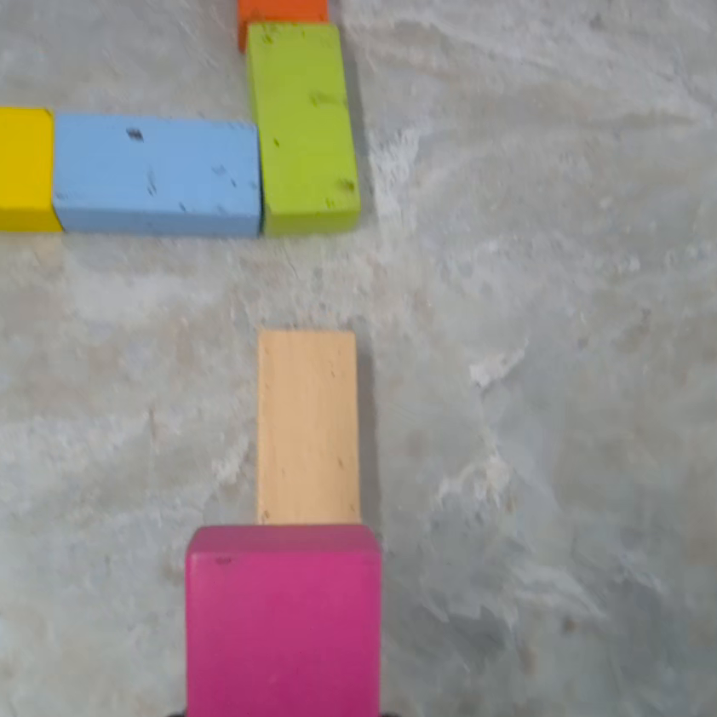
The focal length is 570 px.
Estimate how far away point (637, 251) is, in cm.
21.3
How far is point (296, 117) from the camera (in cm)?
18.2
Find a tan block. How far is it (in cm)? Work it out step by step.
Pixel: (306, 425)
Opposite edges: (257, 427), (359, 427)
Span in pixels = 359 − 257 = 102 px
Actual span ≈ 3.0 cm
Depth = focal length × actual span ÷ span in pixels = 570 × 3.0 ÷ 102 = 16.8 cm
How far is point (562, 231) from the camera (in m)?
0.209
